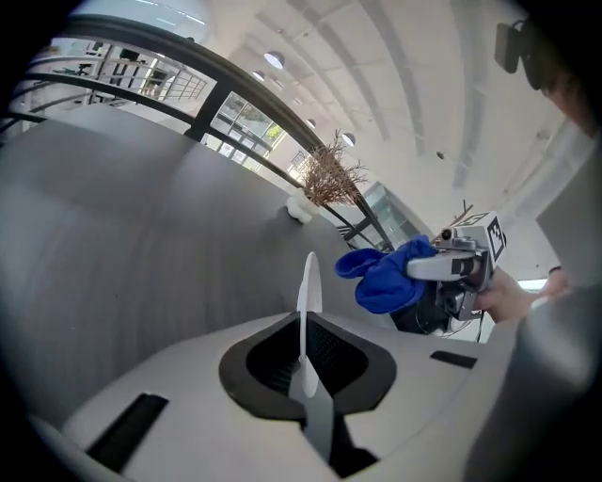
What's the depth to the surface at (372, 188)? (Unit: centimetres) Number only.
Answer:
467
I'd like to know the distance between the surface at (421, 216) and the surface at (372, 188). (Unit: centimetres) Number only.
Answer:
203
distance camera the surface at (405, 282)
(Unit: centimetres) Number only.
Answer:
14
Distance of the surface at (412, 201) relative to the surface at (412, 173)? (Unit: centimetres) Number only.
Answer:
94
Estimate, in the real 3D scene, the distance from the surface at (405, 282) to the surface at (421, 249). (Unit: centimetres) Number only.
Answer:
5
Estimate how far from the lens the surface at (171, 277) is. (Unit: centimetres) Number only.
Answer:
12
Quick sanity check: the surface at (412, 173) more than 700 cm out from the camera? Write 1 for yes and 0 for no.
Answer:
0
